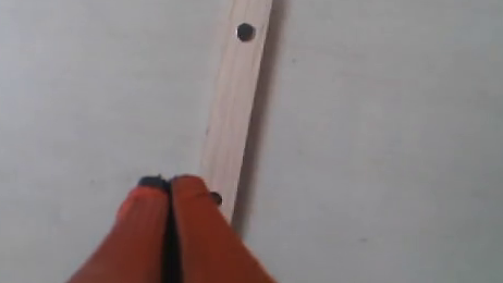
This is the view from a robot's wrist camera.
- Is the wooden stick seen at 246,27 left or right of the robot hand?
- right
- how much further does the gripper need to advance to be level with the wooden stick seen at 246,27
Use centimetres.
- 12.2 cm
